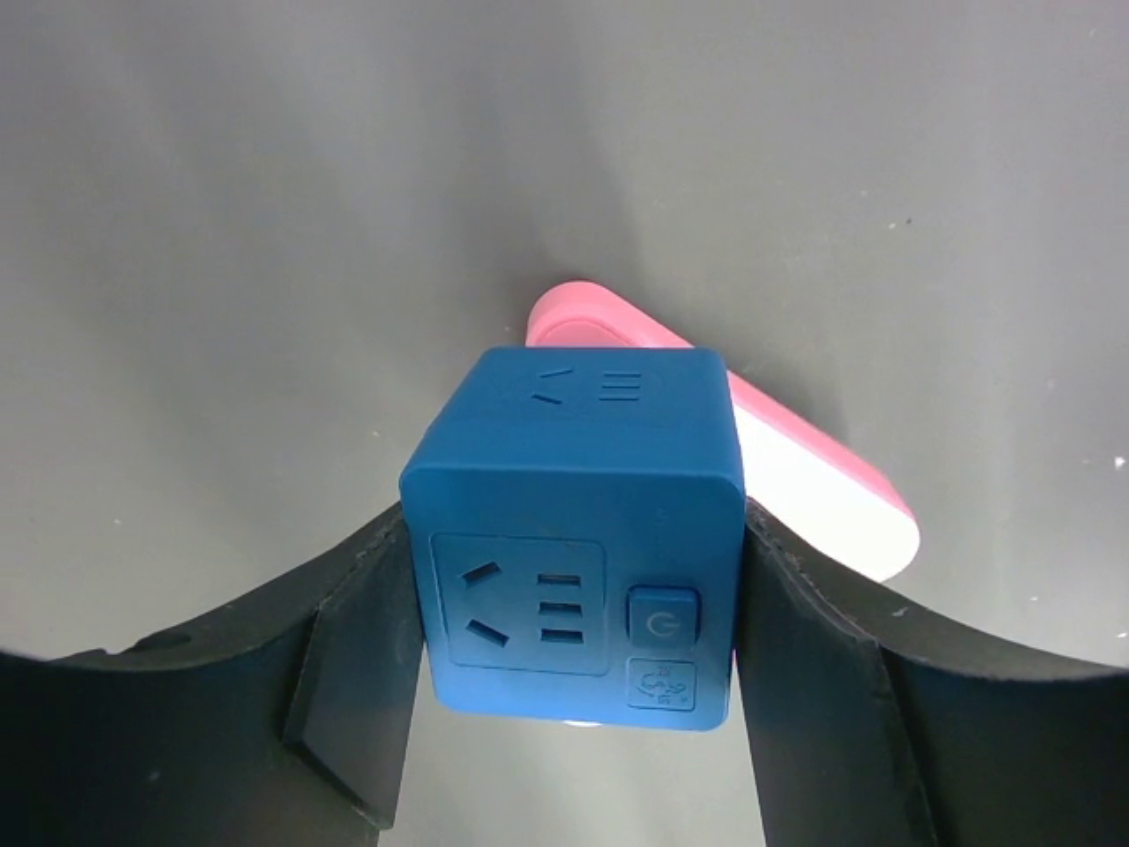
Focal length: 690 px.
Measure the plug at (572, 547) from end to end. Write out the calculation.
True size ≈ 7.5 cm
Opposite edges: (572, 348), (572, 719)
Apparent size = 719 − 348 = 371 px
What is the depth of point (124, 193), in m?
0.17
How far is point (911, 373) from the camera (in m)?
0.24
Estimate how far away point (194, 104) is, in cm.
16.8
